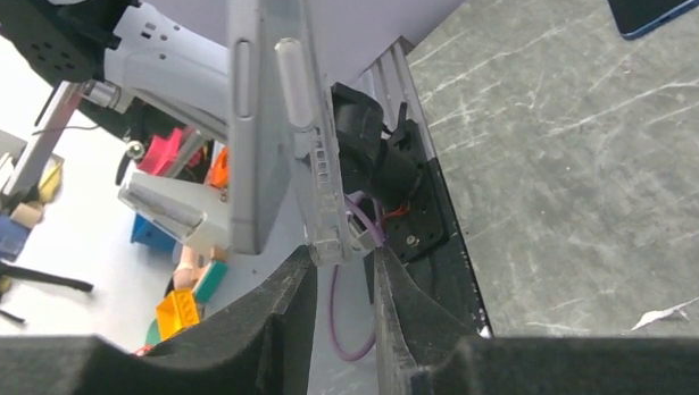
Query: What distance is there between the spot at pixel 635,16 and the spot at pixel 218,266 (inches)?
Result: Straight line: 27.7in.
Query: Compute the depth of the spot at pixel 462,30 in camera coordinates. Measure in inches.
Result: I'd estimate 25.6in.
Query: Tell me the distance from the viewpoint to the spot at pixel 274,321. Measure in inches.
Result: I'd say 3.4in.
